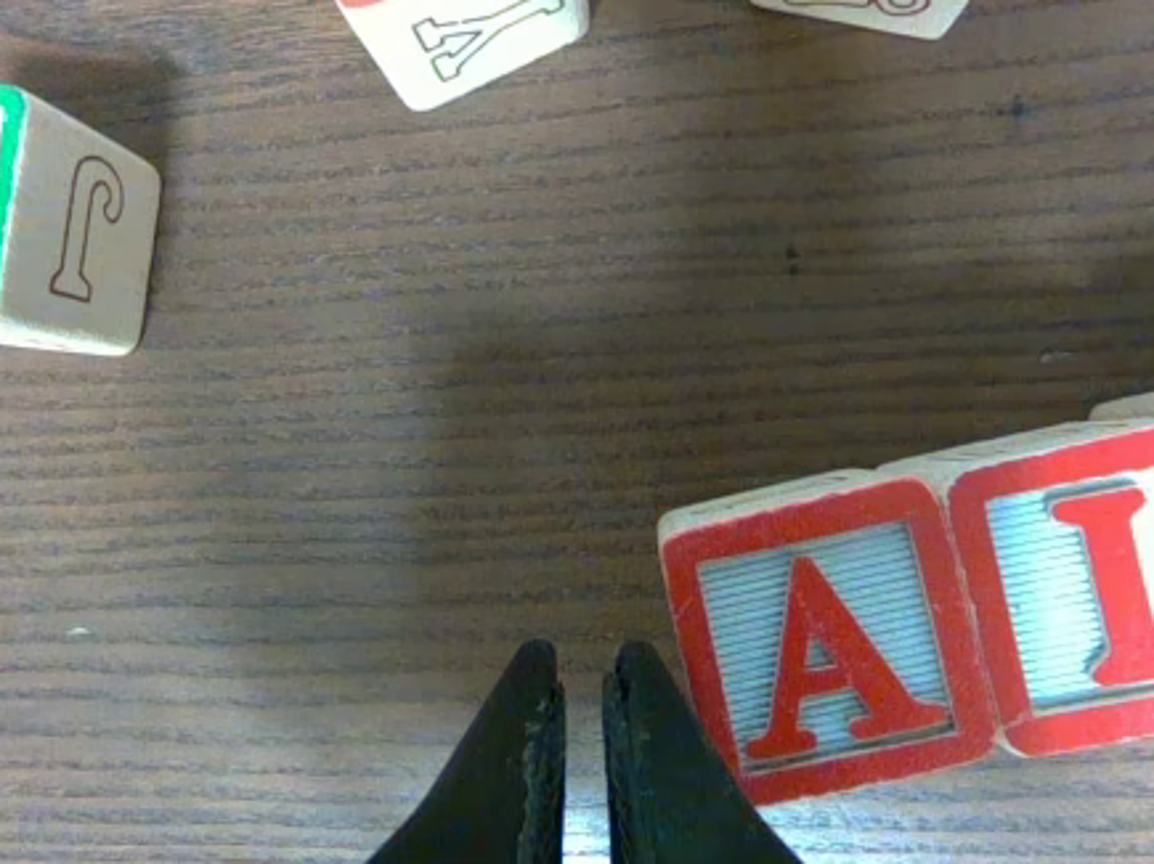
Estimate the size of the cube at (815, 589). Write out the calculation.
True size ≈ 3.1 cm
Endpoints: (791, 482), (860, 782)
Size in the image = √((860 − 791)² + (782 − 482)²) = 308 px
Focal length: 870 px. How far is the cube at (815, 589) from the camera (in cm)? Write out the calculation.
Depth = focal length × true size / size in the image = 870 × 3.1 / 308 = 8.8 cm
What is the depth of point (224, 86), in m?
0.131
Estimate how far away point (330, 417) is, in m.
0.126
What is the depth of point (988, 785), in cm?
11.6
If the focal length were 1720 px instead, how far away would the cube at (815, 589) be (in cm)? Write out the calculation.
Depth = focal length × true size / size in the image = 1720 × 3.1 / 308 = 17.3 cm
